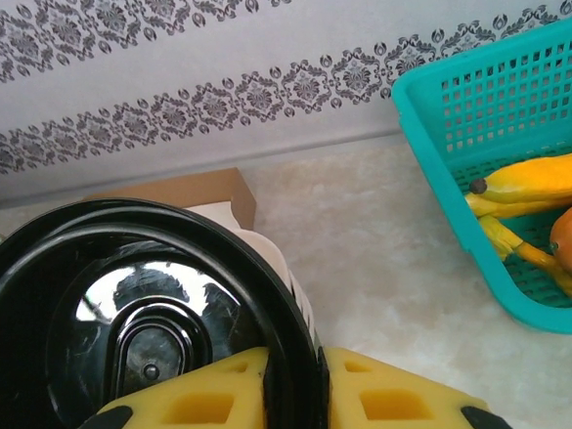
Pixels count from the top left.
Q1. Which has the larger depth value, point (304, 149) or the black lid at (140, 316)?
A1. point (304, 149)

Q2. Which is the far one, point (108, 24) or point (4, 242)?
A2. point (108, 24)

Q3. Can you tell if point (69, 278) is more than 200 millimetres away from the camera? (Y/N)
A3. N

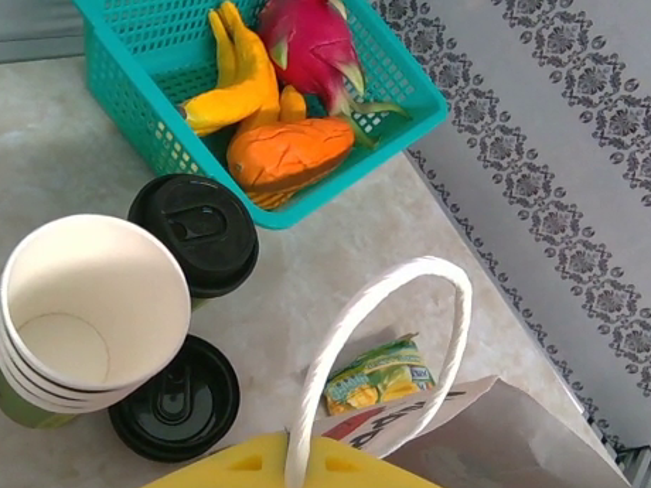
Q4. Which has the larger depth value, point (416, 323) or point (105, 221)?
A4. point (416, 323)

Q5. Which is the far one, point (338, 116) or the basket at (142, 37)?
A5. point (338, 116)

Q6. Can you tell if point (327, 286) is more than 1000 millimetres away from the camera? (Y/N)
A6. N

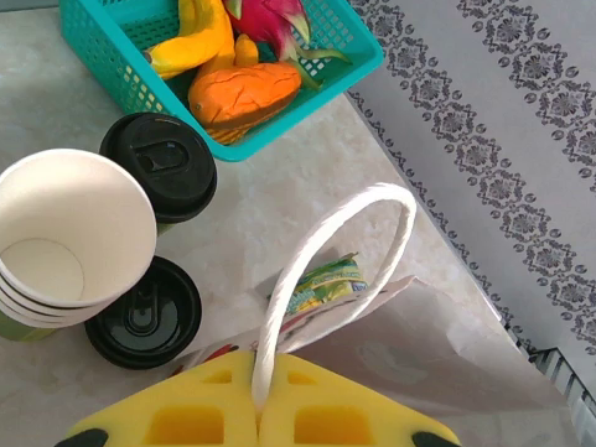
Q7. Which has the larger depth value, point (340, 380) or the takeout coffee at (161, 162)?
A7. the takeout coffee at (161, 162)

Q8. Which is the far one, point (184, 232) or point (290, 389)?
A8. point (184, 232)

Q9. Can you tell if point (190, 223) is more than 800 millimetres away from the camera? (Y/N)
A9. N

